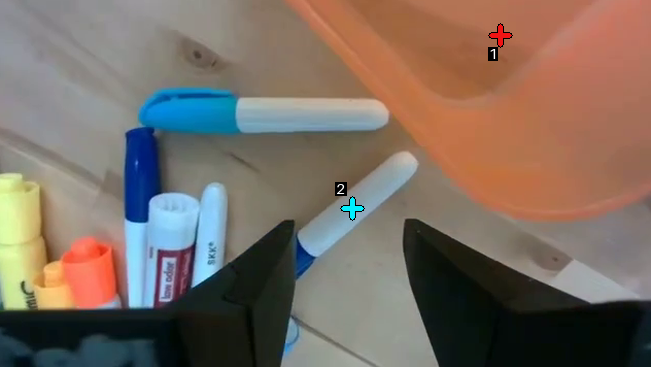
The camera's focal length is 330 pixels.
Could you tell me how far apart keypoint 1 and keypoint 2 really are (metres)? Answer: 0.072 m
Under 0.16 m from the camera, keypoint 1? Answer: yes
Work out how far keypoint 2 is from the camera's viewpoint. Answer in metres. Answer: 0.121 m
